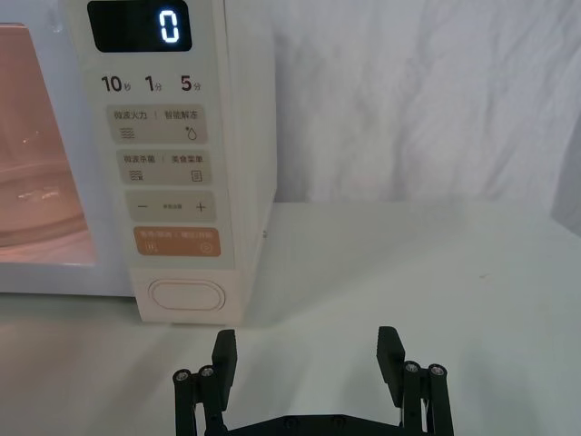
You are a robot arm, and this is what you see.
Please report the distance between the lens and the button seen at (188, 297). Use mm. roughly 266 millimeters
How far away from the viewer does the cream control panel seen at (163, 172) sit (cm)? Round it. roughly 22 centimeters
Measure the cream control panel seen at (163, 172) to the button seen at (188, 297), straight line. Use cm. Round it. roughly 10 centimeters
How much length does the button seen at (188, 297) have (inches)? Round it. roughly 2 inches
